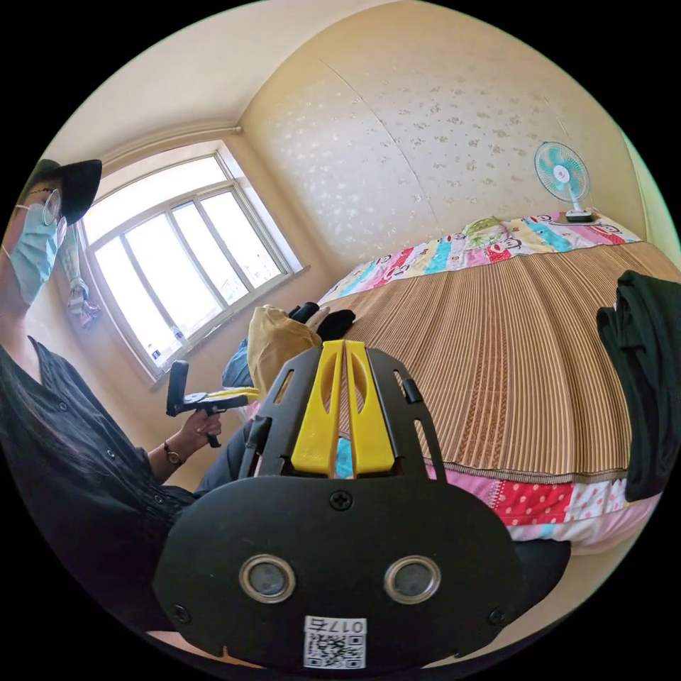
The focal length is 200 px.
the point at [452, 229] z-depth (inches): 56
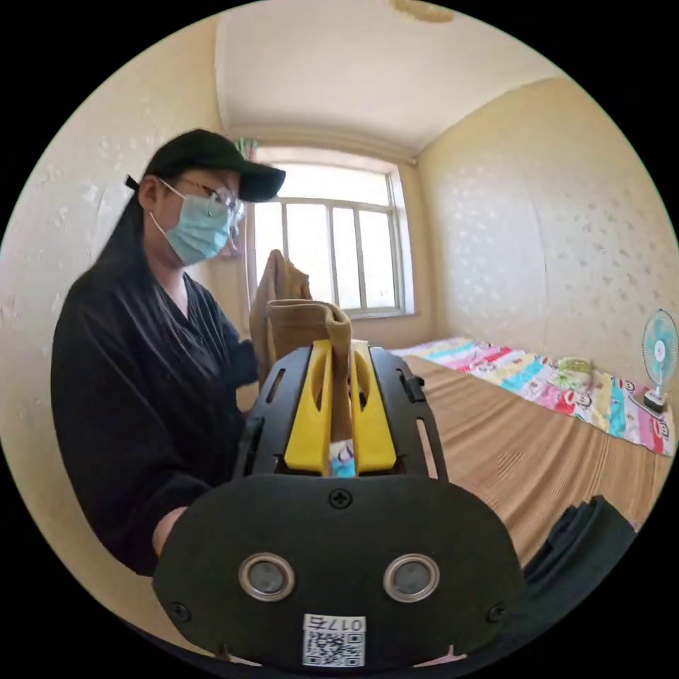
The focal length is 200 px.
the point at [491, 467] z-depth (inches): 19
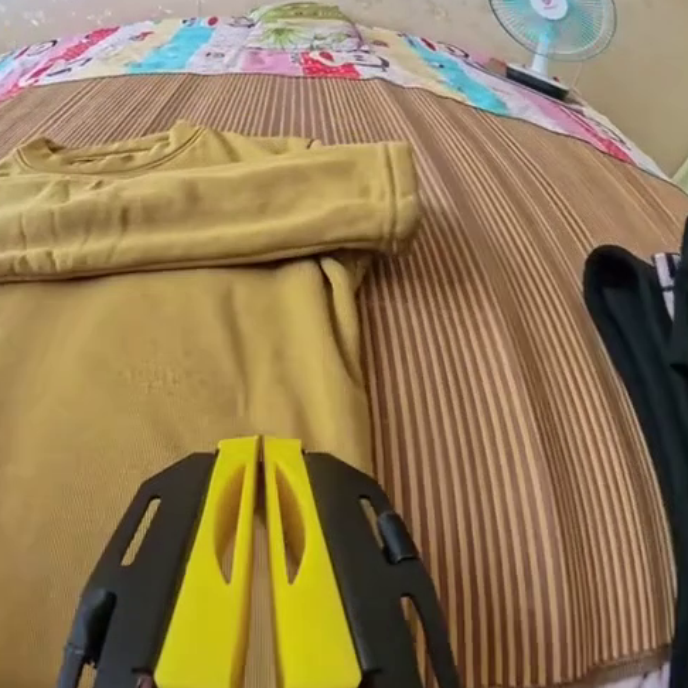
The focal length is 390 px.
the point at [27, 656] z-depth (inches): 4
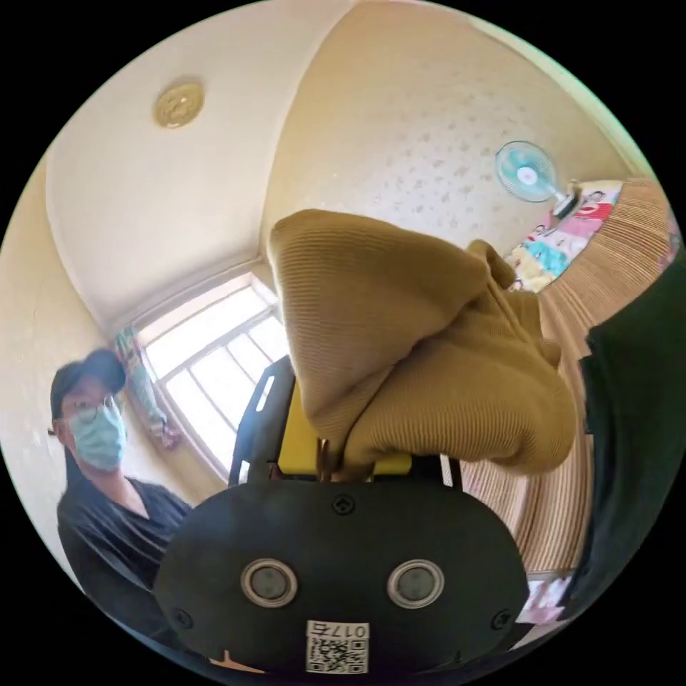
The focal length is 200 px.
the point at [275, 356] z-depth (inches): 102
